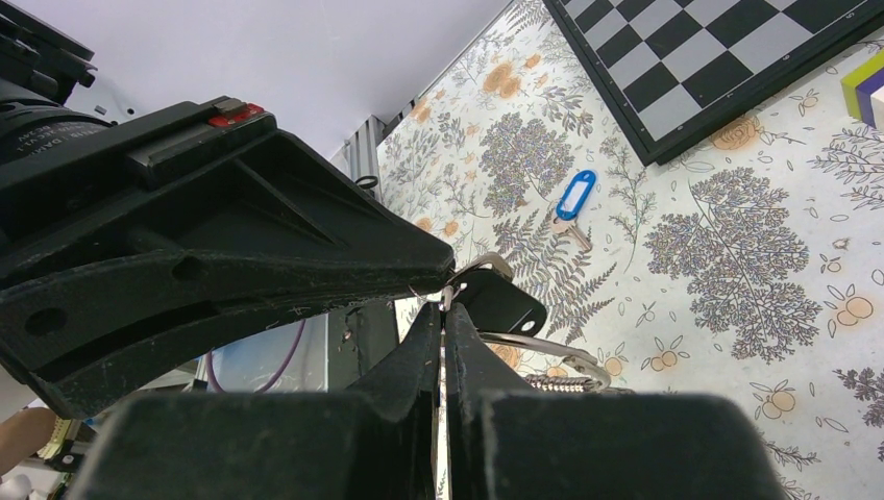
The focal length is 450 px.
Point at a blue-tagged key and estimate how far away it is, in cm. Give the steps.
Location: (575, 195)
Edges: (562, 218), (589, 171)
Apparent span = √((589 - 562)² + (218 - 171)²) = 54 px
True span ≈ 4.7 cm
Distance = focal length × true span / apparent span = 450 × 4.7 / 54 = 39.2 cm
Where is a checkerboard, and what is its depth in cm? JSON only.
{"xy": [686, 59], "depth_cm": 34.1}
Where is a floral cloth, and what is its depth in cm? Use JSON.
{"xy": [719, 297], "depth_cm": 27.3}
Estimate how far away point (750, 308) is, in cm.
25.9
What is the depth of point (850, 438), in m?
0.21
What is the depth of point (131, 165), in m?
0.13
